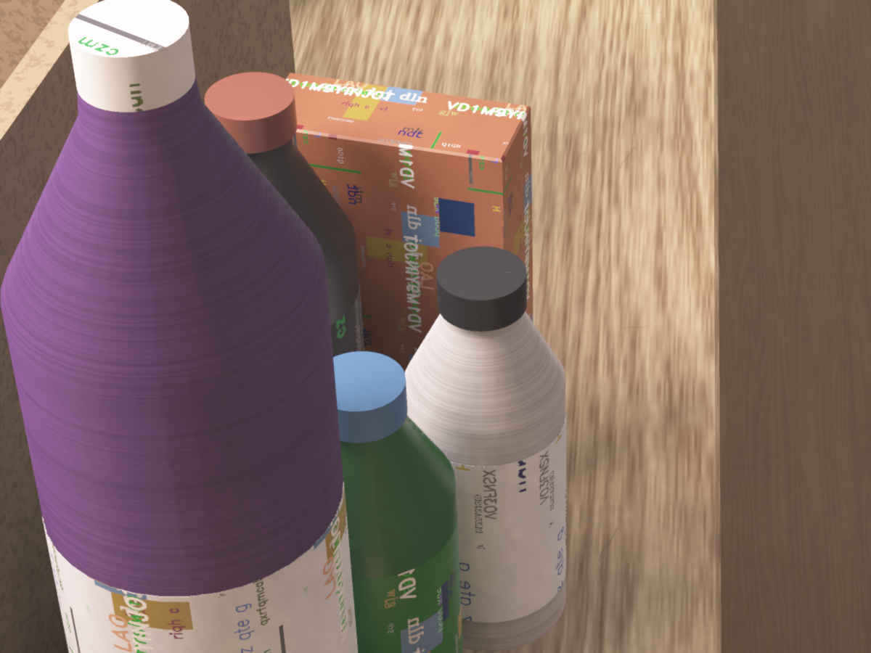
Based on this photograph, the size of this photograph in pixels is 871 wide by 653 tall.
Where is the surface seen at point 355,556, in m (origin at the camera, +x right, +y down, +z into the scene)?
(-0.026, 0.074, 0.713)

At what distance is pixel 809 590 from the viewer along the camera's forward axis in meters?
1.851

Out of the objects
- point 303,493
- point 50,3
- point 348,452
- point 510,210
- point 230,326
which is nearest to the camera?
point 230,326

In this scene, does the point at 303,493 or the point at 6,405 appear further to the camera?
the point at 6,405

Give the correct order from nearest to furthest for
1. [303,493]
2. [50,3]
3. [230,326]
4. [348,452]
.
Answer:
[230,326], [303,493], [348,452], [50,3]

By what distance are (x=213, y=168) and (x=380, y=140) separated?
0.216 meters

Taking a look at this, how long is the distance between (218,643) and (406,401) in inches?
4.53

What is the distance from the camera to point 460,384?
2.439ft

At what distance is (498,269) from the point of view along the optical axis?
740mm

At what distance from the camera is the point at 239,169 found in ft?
1.893

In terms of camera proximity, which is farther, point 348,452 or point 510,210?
point 510,210

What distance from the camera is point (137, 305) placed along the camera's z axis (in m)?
0.565

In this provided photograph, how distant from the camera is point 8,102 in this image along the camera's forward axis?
0.700 metres

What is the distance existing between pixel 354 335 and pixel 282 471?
18.8cm

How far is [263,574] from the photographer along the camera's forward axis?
2.035 ft

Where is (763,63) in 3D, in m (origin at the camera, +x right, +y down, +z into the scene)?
(0.370, -0.296, 2.506)

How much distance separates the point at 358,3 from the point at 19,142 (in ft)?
1.662

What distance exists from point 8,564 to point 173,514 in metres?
0.152

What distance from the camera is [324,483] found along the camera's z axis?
24.66 inches

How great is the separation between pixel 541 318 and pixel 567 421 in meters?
0.069

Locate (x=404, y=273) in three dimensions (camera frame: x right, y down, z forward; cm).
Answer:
(-1.1, -1.9, 81.1)

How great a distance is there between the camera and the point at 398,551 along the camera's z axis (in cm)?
71.4
